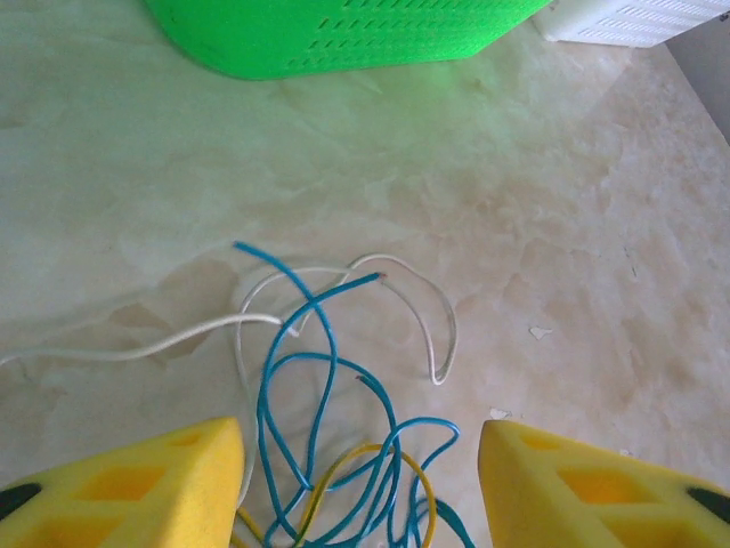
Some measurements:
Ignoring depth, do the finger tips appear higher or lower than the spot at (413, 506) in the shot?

higher

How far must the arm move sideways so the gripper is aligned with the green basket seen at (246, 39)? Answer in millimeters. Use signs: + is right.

-39

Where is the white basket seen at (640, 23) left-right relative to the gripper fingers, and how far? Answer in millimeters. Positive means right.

218

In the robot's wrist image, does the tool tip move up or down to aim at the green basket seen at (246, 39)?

up

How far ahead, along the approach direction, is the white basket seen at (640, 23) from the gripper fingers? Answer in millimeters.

331

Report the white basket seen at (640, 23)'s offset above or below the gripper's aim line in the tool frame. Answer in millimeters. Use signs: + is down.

-98

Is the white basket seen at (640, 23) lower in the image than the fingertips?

no

